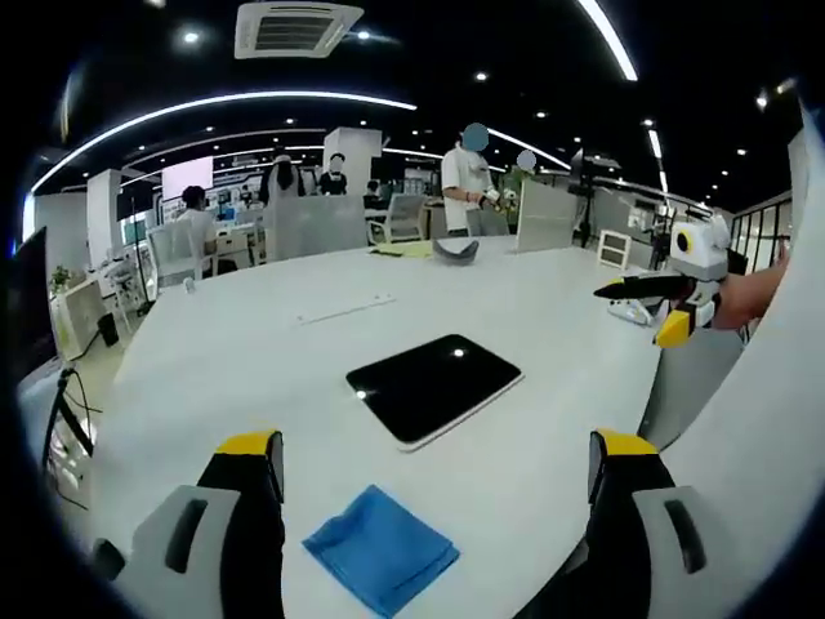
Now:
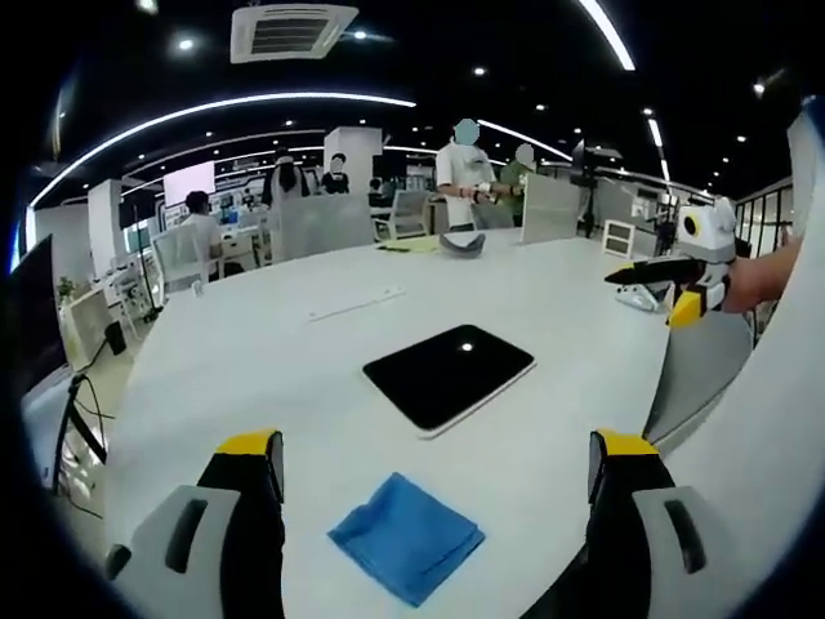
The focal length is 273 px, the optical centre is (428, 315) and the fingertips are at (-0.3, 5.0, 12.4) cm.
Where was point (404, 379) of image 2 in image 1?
[388, 389]
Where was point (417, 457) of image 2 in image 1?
[395, 469]
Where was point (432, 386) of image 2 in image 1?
[416, 396]
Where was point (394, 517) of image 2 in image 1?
[369, 530]
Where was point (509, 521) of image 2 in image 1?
[490, 536]
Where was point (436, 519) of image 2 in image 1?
[410, 533]
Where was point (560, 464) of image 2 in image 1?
[542, 481]
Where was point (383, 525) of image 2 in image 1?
[357, 537]
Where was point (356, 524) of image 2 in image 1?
[330, 535]
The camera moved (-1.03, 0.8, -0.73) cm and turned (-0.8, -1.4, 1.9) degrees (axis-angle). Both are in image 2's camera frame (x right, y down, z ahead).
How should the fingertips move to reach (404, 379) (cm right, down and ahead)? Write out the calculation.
In image 1: (388, 389)
Lens distortion: small
Without the rotation = (388, 389) rotated by (0.8, 1.4, -1.9) degrees = (397, 386)
Shift in x = 397 - 404 = -7 px, too small to triangulate
Depth by eye ≈ 36.9 cm
Right of the camera ≈ -3.3 cm
Down from the camera ≈ 8.9 cm
Offset = (right, down, depth) - fingertips = (-3.3, 8.9, 36.9) - (-0.3, 5.0, 12.4) = (-3.0, 3.9, 24.5) cm
Between the fingers? no
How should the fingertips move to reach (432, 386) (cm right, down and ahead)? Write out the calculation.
In image 1: (416, 396)
Lens distortion: small
Without the rotation = (416, 396) rotated by (0.8, 1.4, -1.9) degrees = (425, 392)
Shift in x = 425 - 432 = -7 px, too small to triangulate
Depth by eye ≈ 35.7 cm
Right of the camera = (x - centre x) · depth / focal length = (432 - 428) · 35.7 / 273 = 0.5 cm
Down from the camera = (y - centre y) · depth / focal length = (386 - 315) · 35.7 / 273 = 9.3 cm
Offset = (right, down, depth) - fingertips = (0.5, 9.3, 35.7) - (-0.3, 5.0, 12.4) = (0.8, 4.3, 23.3) cm
Between the fingers? no
